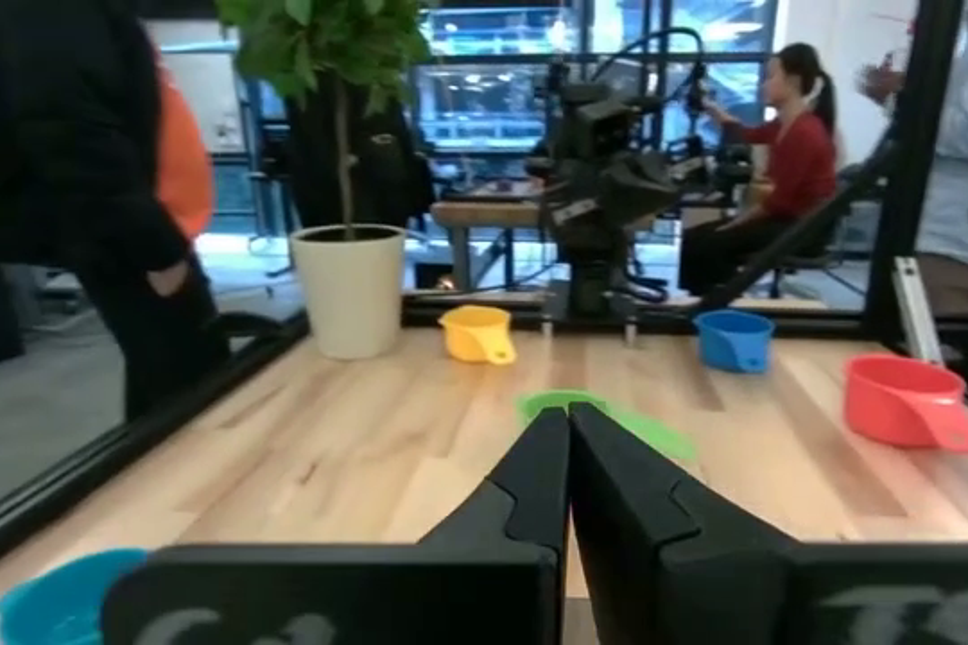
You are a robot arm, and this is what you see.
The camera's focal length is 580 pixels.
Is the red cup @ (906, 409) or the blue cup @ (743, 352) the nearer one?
the red cup
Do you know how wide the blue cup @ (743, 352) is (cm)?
7.3 cm
